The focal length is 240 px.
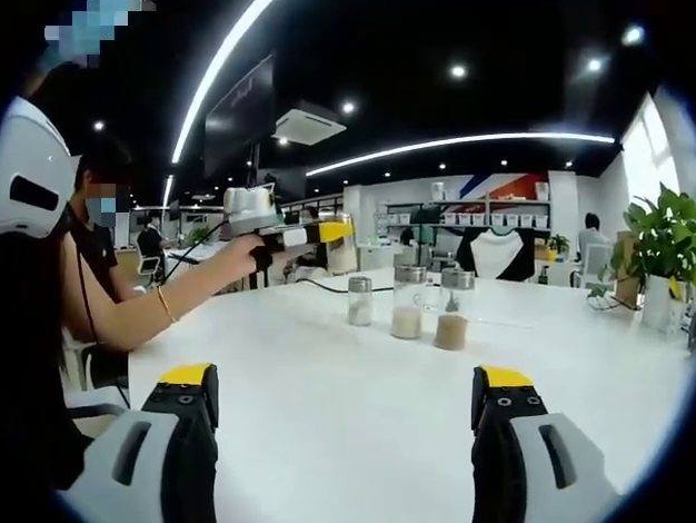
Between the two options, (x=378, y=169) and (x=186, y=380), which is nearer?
(x=186, y=380)

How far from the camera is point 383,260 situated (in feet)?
12.13

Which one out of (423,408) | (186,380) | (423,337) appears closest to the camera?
(186,380)

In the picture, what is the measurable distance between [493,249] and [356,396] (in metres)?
1.12

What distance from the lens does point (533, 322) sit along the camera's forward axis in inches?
15.28

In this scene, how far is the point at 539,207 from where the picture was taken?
11.273 ft

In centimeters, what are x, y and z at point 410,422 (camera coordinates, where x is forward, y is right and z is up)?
(17.9, 6.0, -15.2)

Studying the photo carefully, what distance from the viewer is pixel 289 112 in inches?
98.70

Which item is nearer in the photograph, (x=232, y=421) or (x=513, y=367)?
(x=232, y=421)

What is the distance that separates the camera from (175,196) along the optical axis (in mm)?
4349

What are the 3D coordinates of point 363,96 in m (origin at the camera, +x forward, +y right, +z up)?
(2.639, 0.213, 2.261)

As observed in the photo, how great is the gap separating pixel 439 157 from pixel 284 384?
550.9 centimetres

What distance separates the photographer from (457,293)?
315mm

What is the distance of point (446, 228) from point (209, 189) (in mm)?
5534

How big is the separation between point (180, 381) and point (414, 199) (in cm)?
582.6

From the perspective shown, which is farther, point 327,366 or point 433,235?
point 433,235

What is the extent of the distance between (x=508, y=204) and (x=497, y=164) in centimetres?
95.8

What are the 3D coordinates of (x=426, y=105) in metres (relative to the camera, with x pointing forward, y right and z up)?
(2.725, 1.143, 2.268)

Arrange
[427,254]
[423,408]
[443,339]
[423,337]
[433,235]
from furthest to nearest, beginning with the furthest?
[427,254], [433,235], [423,337], [443,339], [423,408]

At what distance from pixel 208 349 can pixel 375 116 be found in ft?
12.56

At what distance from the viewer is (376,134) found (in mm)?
3829

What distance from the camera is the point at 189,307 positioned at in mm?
290

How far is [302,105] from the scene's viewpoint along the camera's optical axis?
2.49 m
